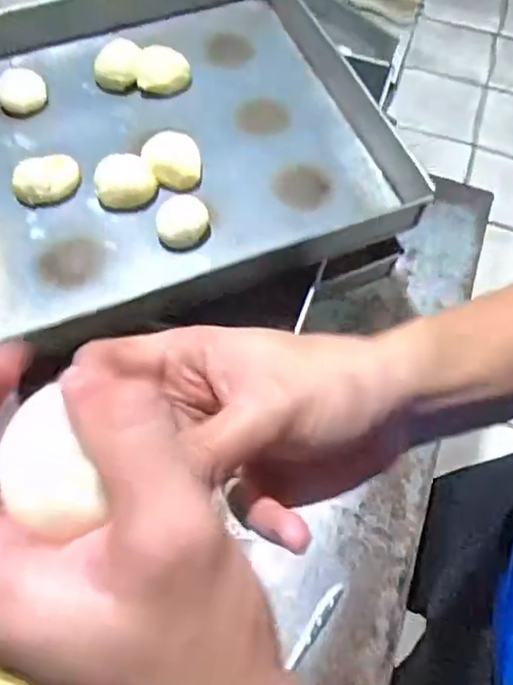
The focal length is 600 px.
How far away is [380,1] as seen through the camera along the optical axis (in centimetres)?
226.2

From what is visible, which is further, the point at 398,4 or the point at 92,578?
the point at 398,4

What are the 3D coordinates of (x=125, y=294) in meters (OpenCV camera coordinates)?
(-0.135, -0.049, 0.619)

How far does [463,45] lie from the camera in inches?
94.15

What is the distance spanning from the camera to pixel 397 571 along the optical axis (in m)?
0.677

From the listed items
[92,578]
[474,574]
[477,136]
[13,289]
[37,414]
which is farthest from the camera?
[477,136]

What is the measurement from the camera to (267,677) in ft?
0.541

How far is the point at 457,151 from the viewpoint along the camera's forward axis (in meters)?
2.086

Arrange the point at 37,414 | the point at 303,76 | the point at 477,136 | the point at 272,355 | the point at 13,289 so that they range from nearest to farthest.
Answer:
the point at 37,414 → the point at 272,355 → the point at 13,289 → the point at 303,76 → the point at 477,136

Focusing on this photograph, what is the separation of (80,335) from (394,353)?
0.350 m

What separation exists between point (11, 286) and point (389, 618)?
522mm

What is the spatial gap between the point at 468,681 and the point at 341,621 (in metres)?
0.134

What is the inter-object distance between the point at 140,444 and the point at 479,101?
237.5cm

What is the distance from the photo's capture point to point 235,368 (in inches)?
9.76

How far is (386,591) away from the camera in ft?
2.196

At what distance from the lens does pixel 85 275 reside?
61.6cm

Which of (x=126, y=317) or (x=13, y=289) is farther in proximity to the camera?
(x=13, y=289)

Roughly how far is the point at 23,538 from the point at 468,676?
0.620 metres

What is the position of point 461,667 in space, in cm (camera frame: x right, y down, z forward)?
(20.6, 32.6, 64.7)

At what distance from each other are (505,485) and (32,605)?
24.76 inches

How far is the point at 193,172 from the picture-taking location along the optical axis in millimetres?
667

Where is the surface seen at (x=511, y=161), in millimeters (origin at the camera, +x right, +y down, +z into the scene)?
(888, -631, 2090)

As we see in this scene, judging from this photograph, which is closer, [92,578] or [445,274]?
[92,578]
